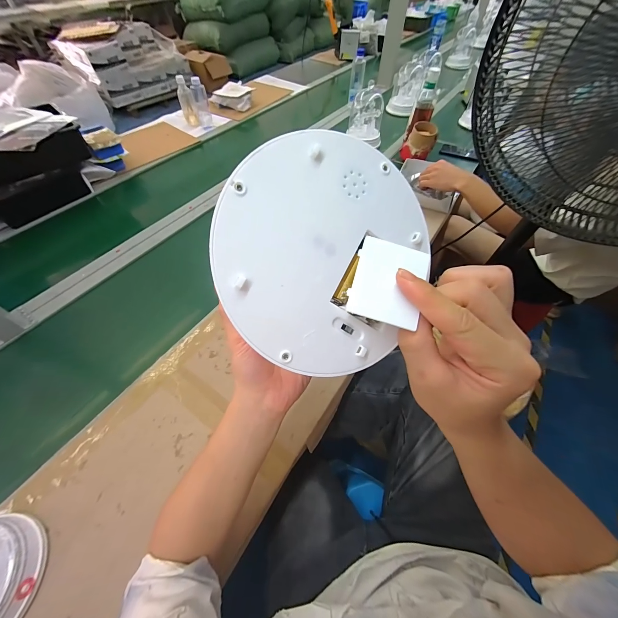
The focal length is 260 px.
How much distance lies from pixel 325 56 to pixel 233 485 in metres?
2.623

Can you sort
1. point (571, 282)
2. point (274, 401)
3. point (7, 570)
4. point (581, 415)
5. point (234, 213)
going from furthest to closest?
point (581, 415) → point (571, 282) → point (7, 570) → point (274, 401) → point (234, 213)

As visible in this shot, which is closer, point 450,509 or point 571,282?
point 450,509

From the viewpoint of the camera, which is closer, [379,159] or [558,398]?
[379,159]

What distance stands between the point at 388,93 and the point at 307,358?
1.653 meters

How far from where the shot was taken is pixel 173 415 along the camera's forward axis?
18.99 inches

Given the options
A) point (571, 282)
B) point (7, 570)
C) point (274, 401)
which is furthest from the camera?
point (571, 282)

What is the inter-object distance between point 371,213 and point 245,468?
0.913 feet

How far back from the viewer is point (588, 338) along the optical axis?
1.303 m

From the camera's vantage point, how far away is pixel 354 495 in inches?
23.96

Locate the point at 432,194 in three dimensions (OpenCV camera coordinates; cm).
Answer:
(40.6, -37.4, 86.7)

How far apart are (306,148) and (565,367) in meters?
1.804

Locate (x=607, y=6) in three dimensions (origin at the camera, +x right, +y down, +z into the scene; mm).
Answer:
(361, -365, 319)

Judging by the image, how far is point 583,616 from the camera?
0.201 metres

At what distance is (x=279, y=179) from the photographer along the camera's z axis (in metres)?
0.157

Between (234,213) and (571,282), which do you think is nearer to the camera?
(234,213)

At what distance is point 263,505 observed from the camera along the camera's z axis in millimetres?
405

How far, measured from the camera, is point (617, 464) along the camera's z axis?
108.0 cm

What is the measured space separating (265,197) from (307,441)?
0.426 m

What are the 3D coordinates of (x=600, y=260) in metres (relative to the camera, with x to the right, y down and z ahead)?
(0.862, -0.144, 0.781)

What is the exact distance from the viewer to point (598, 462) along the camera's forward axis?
1.133m

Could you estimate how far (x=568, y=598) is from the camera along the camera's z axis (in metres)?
0.217

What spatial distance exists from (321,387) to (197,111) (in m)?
1.354
